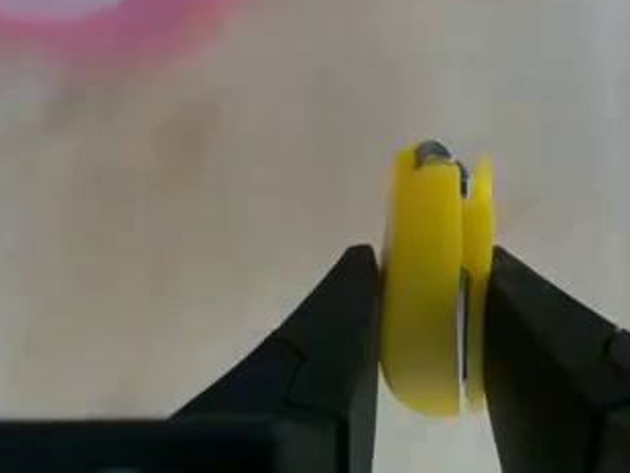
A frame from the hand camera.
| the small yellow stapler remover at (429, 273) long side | 4 centimetres |
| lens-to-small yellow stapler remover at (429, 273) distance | 9 centimetres |
